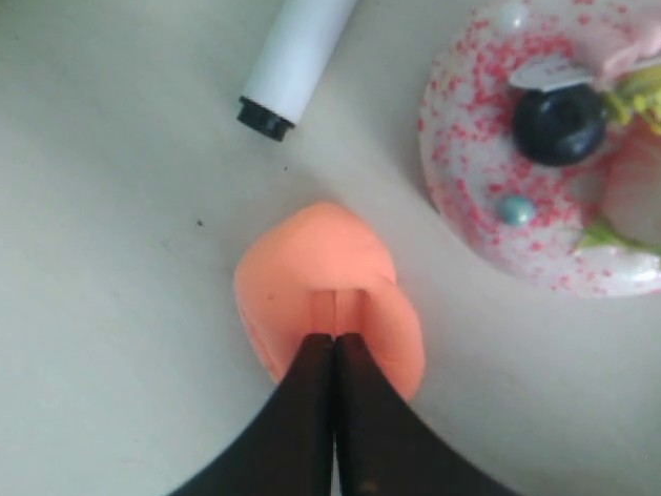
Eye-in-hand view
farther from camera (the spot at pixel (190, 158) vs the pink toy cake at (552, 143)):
The spot at pixel (190, 158)
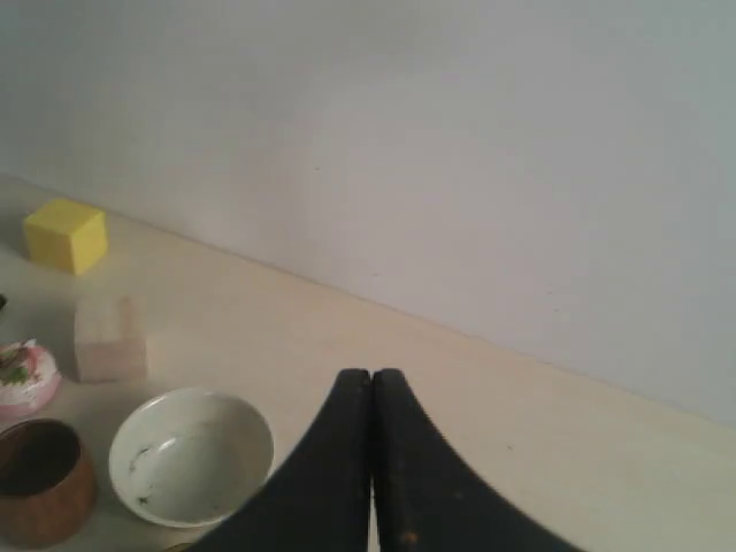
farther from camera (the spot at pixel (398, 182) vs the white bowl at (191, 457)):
The spot at pixel (398, 182)
